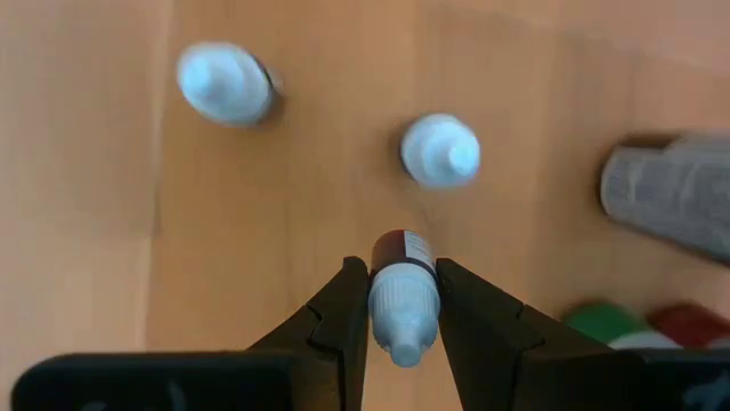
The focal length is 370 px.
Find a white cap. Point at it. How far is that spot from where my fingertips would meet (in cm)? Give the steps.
Where the fingertips would meet: at (401, 270), depth: about 10.9 cm
White cap: at (402, 307), depth: about 8.7 cm
Forward = object depth - fingertip depth = 8.7 - 10.9 = -2.2 cm
Right of the fingertips: about -0.2 cm
Down from the fingertips: about 0.5 cm
Straight-line distance = sqrt(forward^2 + right^2 + down^2) = sqrt((-2.2)^2 + (-0.2)^2 + 0.5^2) = 2.3 cm
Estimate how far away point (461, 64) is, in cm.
11.8
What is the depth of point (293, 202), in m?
0.126
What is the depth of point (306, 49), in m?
0.115
